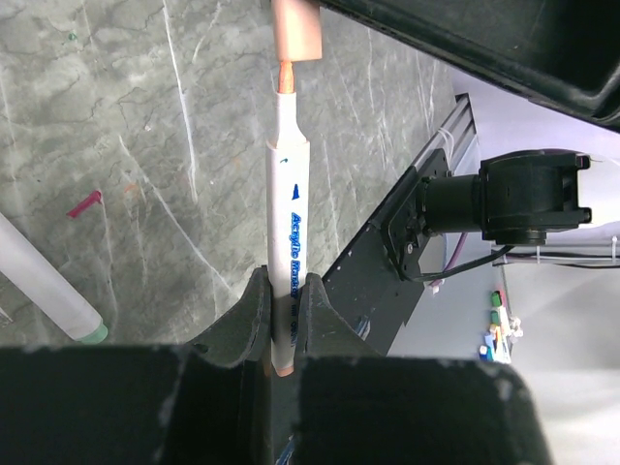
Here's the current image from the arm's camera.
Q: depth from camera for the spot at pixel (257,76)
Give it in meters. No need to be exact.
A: 0.24 meters
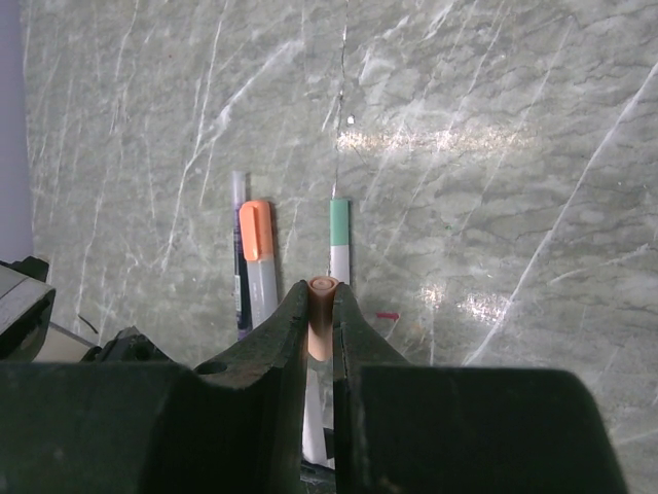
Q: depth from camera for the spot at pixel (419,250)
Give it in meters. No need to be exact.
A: 0.25 meters
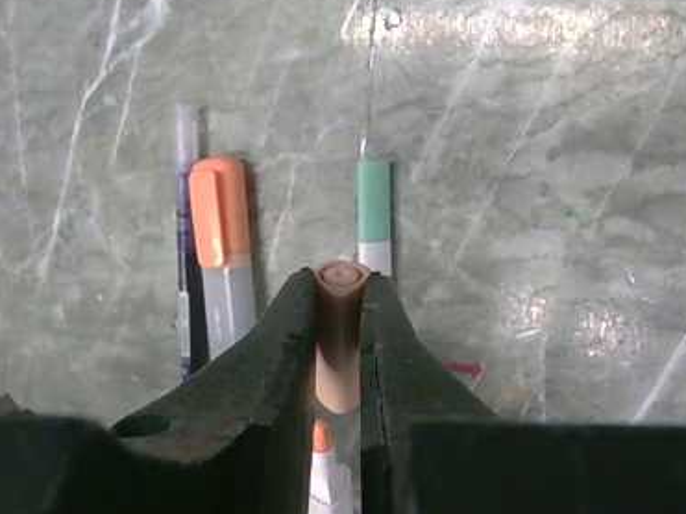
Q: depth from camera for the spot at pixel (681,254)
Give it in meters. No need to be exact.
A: 0.22 meters
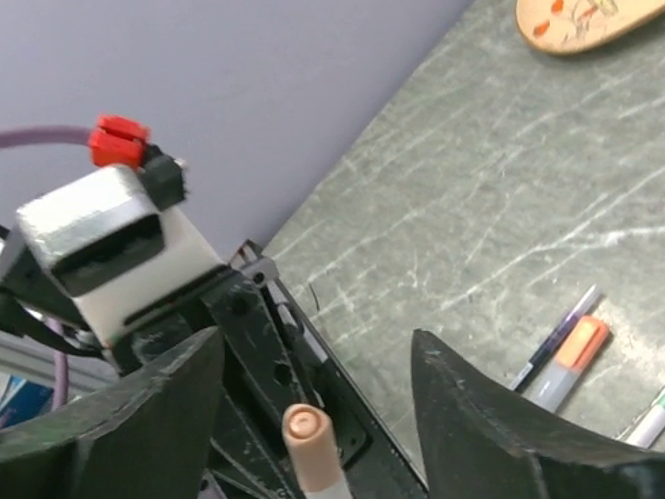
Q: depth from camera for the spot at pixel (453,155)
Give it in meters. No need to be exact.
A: 0.62 meters
